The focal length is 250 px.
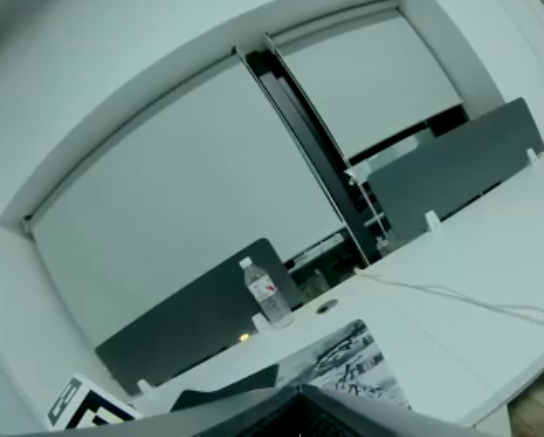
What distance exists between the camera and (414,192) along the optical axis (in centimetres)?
71.7

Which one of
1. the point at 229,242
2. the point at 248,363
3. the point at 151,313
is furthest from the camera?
the point at 229,242

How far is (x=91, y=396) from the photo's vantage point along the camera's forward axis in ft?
0.564

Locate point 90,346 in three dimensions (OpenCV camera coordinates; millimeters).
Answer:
(-906, 578, 989)

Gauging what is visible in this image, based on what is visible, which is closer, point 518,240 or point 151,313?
point 518,240

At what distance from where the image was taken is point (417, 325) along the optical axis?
335 mm

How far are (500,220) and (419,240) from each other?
0.253 meters

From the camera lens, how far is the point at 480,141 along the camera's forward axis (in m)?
0.702

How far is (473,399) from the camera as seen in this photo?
160mm

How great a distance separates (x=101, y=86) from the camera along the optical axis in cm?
85.1

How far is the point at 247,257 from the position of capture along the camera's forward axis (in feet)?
2.293

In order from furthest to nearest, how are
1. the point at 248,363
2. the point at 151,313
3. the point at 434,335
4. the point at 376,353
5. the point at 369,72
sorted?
the point at 369,72 → the point at 151,313 → the point at 248,363 → the point at 376,353 → the point at 434,335

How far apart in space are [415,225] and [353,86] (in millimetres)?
683

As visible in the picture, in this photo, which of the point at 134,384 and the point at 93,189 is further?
the point at 93,189

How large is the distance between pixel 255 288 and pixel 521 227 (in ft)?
2.199

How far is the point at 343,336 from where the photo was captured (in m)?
0.439

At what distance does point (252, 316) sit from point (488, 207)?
80.4 centimetres

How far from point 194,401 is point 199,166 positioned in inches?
31.34

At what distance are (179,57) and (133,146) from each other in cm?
39.4

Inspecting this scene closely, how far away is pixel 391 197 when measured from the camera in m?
0.722

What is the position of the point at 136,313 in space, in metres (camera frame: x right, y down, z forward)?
(-0.582, 0.380, 0.952)

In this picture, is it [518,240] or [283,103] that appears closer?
[518,240]

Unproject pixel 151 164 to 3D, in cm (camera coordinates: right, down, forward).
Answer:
(-48.4, -22.4, 98.1)
